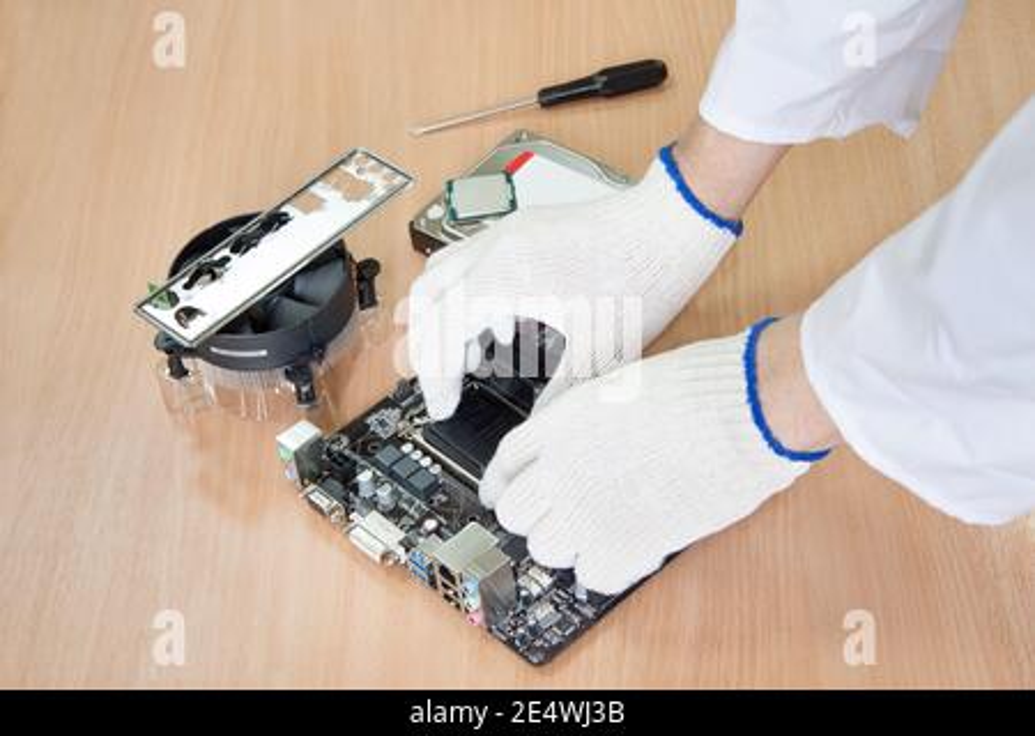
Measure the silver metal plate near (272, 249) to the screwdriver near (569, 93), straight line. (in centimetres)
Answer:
About 25.4 cm
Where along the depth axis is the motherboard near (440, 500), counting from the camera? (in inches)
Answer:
About 44.7 in
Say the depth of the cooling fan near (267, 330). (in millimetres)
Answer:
About 1172 mm
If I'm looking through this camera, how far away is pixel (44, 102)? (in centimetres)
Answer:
About 136.5 cm
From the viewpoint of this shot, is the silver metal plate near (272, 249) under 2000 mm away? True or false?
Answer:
True
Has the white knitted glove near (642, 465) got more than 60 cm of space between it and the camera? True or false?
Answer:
True
